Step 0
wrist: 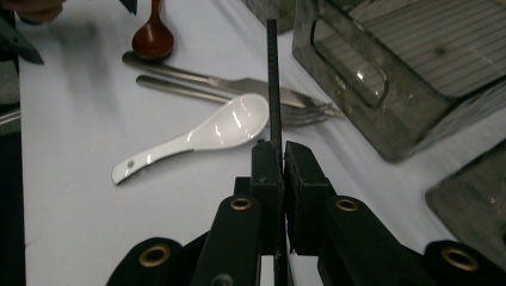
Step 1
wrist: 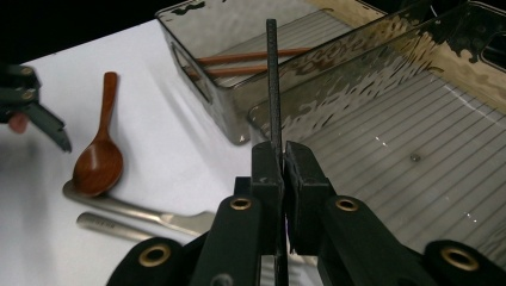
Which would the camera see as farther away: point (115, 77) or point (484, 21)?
point (115, 77)

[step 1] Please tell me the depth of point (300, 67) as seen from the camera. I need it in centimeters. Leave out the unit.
22.1

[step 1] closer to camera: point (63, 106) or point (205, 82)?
point (205, 82)

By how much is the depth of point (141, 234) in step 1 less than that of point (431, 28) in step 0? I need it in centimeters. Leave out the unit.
6.4

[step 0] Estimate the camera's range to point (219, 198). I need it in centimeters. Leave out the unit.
19.2

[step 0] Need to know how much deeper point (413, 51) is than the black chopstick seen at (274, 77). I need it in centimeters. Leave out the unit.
14.9

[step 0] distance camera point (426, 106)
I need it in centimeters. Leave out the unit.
14.6

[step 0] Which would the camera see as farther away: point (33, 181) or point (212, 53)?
point (212, 53)

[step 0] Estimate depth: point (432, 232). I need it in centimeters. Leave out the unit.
16.9

